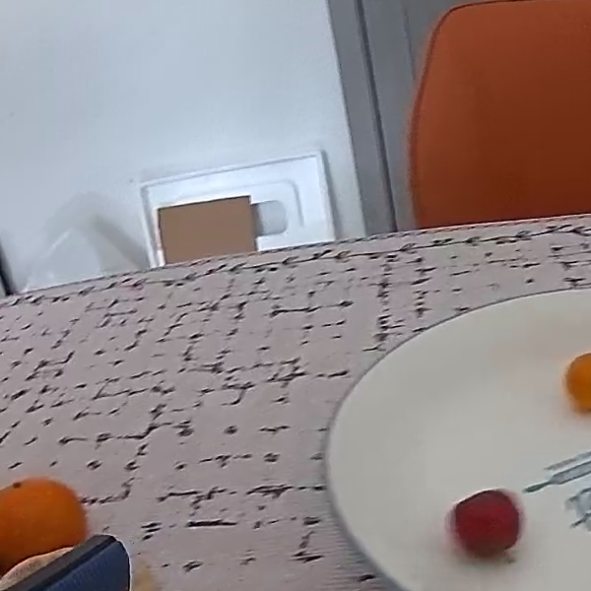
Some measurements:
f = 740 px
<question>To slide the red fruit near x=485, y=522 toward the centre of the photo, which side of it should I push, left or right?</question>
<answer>right</answer>
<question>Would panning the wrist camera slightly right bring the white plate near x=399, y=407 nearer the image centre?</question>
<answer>yes</answer>
